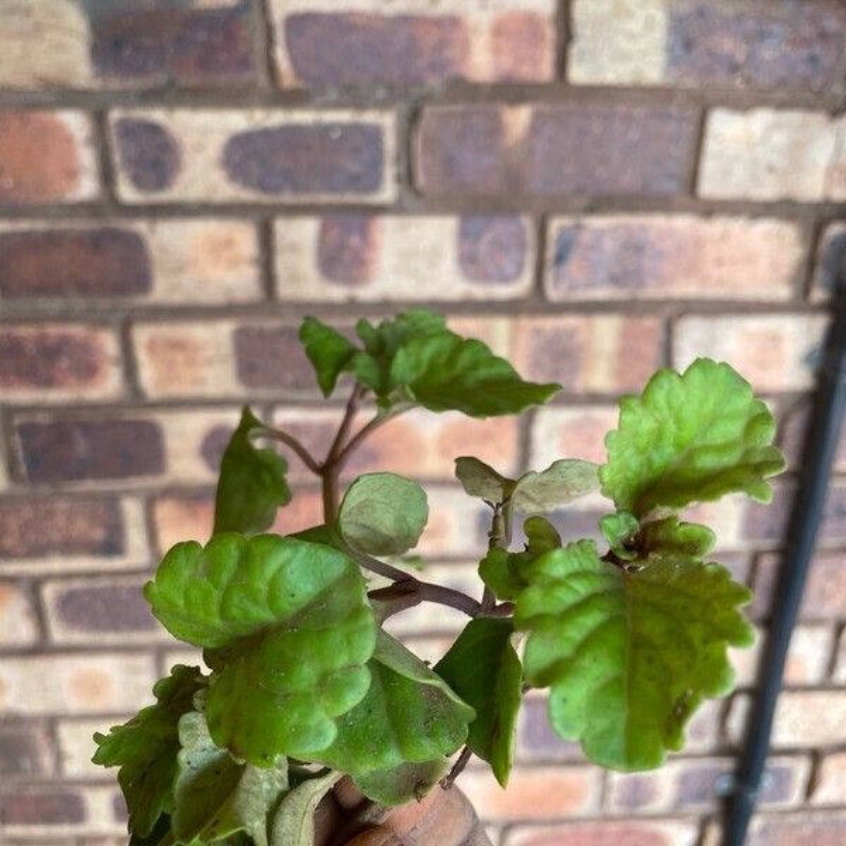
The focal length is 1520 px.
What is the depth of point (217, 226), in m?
1.220
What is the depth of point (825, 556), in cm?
137.4
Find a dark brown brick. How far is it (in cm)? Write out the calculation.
Pixel: (553, 150)
Opposite edges: (418, 150), (691, 150)
Apparent size = 691 - 418 = 273 px
Actual size ≈ 21.8 cm
Distance from the camera = focal length * actual size / apparent size = 1520 * 21.8 / 273 = 121.4 cm
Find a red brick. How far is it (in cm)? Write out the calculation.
Pixel: (253, 154)
Opposite edges: (117, 154), (394, 157)
Apparent size = sqrt((394 - 117)^2 + (157 - 154)^2) = 277 px
Actual size ≈ 21.8 cm
Distance from the camera = focal length * actual size / apparent size = 1520 * 21.8 / 277 = 119.6 cm
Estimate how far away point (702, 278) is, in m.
1.264
